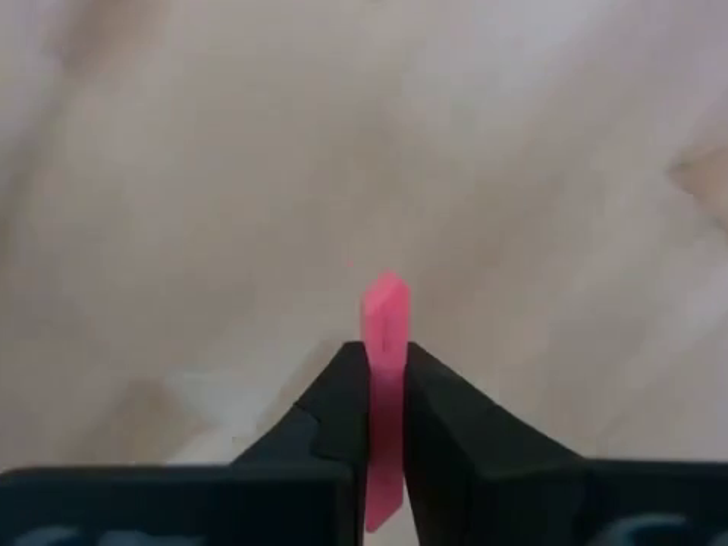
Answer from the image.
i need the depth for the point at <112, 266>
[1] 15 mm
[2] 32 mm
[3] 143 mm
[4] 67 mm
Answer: [3] 143 mm
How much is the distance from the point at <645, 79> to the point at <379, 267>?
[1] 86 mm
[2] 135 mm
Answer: [1] 86 mm
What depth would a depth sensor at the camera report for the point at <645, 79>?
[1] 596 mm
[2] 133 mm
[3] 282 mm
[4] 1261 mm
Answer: [2] 133 mm
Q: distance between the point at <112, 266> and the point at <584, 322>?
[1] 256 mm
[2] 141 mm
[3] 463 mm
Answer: [2] 141 mm
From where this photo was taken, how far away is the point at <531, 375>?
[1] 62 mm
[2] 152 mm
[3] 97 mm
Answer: [2] 152 mm
